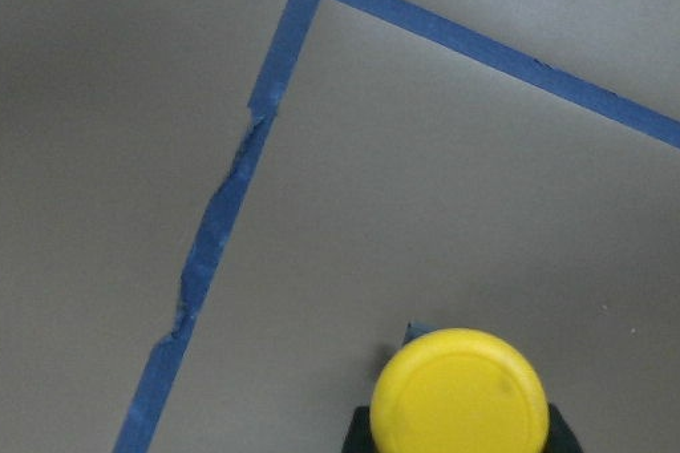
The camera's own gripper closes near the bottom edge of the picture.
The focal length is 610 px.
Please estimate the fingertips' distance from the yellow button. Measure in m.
About 0.021 m straight-line.
